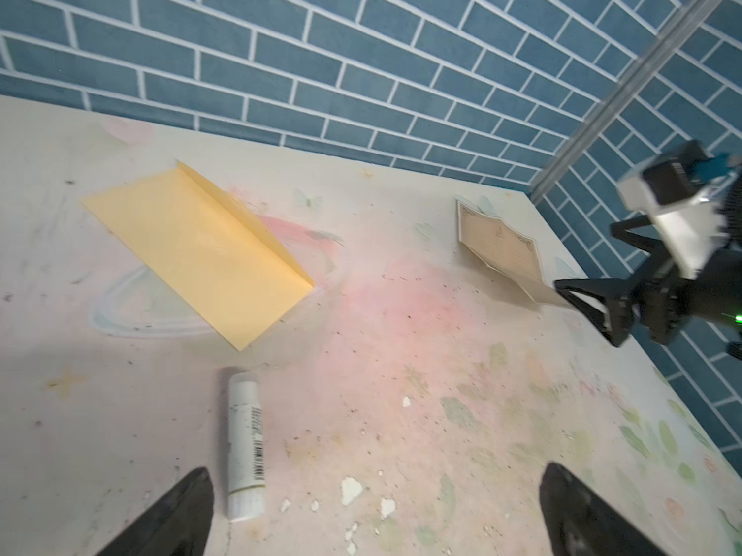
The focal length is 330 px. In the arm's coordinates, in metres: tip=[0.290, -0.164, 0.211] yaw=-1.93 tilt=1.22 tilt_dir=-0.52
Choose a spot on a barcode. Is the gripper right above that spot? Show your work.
Barcode: pixel (256, 444)
Going straight down, the gripper lands at: (251, 554)
Gap right in the picture ~ -0.014 m
Gap up in the picture ~ 0.061 m
Picture right, in the arm's axes = (cos(yaw), sin(yaw)) = (cos(-1.93), sin(-1.93)) = (-0.352, -0.936)
Picture up, in the arm's axes = (-sin(yaw), cos(yaw)) = (0.936, -0.352)
Move = gap right * picture right + gap up * picture up = -0.014 * (-0.352, -0.936) + 0.061 * (0.936, -0.352) = (0.062, -0.008) m
Goal = tip + move = (0.290, -0.164) + (0.062, -0.008) = (0.352, -0.172) m
Length of the move = sqrt(0.062**2 + (-0.008)**2) = 0.063 m
Lined up (within 0.02 m)? 0.063 >= 0.02, so no
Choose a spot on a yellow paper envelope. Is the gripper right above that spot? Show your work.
Yellow paper envelope: pixel (191, 231)
Going straight down, the gripper lands at: (251, 554)
Gap right in the picture ~ -0.127 m
Gap up in the picture ~ 0.264 m
Picture right, in the arm's axes = (cos(yaw), sin(yaw)) = (cos(-1.93), sin(-1.93)) = (-0.352, -0.936)
Picture up, in the arm's axes = (-sin(yaw), cos(yaw)) = (0.936, -0.352)
Move = gap right * picture right + gap up * picture up = -0.127 * (-0.352, -0.936) + 0.264 * (0.936, -0.352) = (0.292, 0.026) m
Goal = tip + move = (0.290, -0.164) + (0.292, 0.026) = (0.582, -0.138) m
Length of the move = sqrt(0.292**2 + 0.026**2) = 0.293 m
Lined up (within 0.02 m)? 0.293 >= 0.02, so no
